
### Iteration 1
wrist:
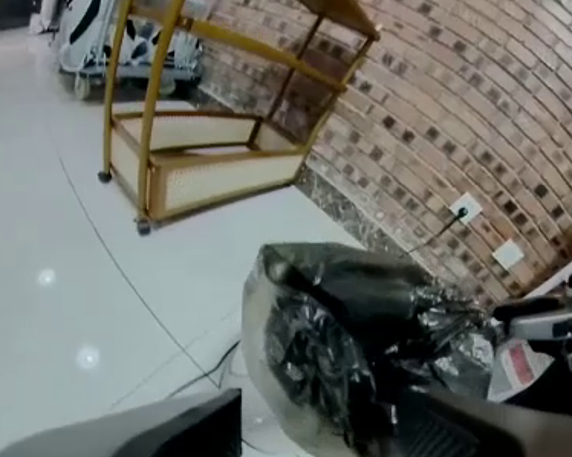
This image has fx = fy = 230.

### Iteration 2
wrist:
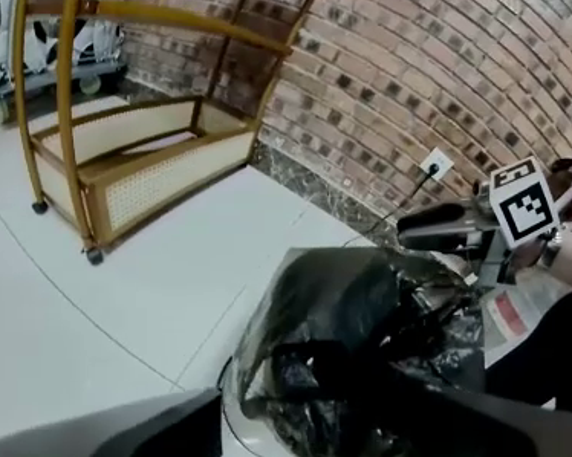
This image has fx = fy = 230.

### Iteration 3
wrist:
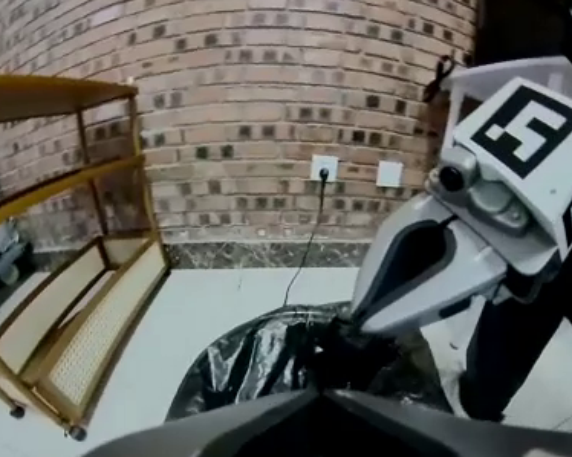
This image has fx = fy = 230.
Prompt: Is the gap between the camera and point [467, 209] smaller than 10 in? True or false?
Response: True

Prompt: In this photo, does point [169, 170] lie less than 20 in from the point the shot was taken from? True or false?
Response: False

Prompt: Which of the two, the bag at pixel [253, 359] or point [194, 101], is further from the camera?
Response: Point [194, 101], it's more distant.

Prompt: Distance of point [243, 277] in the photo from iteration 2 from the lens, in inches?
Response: It's 22.1 in away.

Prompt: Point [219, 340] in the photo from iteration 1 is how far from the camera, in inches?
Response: 17.1 in, roughly.

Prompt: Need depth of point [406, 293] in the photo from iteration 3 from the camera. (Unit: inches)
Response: 5.2 in.

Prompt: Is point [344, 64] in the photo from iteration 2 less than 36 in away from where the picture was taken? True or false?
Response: True

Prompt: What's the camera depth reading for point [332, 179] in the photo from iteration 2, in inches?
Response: 35.6 in or so.

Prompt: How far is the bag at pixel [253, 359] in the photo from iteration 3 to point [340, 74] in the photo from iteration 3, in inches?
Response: I get 32.4 in.

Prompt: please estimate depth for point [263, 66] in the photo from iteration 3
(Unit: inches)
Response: Its depth is about 27.1 in.

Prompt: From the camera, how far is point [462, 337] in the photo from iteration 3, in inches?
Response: Roughly 19.5 in.

